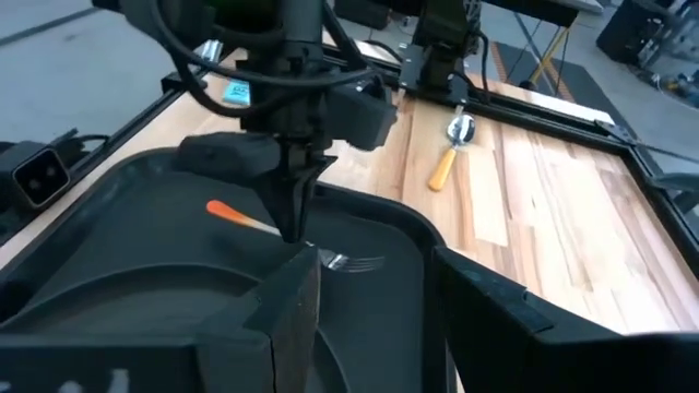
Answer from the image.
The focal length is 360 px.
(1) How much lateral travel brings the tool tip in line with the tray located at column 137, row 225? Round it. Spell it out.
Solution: Left twenty-one centimetres.
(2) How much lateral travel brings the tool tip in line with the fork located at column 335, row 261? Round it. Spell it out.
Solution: Left two centimetres.
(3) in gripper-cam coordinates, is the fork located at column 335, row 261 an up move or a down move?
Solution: Down.
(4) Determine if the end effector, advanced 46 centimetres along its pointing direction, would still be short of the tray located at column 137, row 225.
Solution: No.
